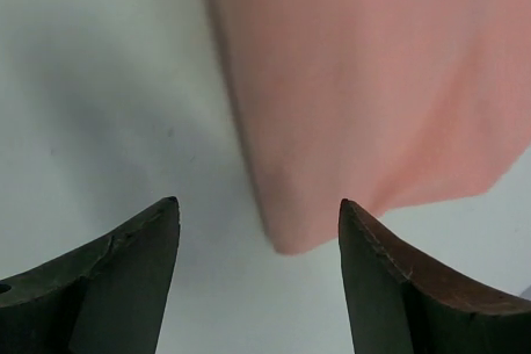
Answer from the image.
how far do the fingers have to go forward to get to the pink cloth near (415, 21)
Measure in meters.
0.079 m
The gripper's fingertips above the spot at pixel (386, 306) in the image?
Yes
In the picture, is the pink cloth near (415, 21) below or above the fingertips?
Above
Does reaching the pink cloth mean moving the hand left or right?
Right
